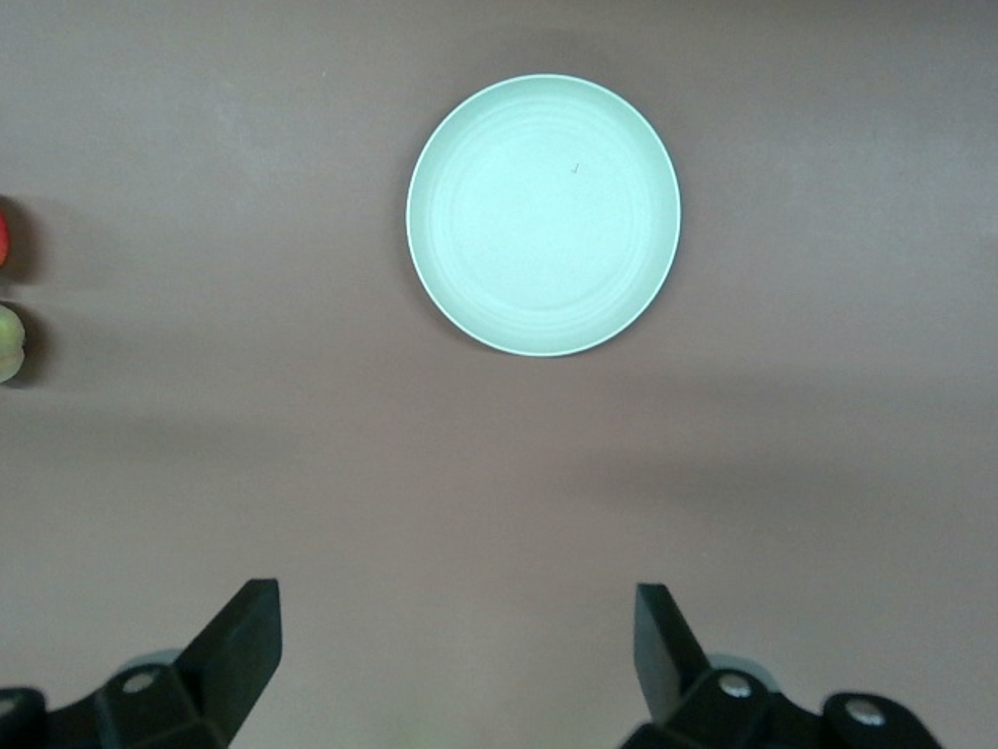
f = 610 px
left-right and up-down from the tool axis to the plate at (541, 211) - 5 cm to the right and 16 cm up.
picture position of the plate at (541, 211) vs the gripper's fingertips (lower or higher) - Higher.
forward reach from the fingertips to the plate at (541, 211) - 37 cm.
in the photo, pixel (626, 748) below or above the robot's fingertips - Below.
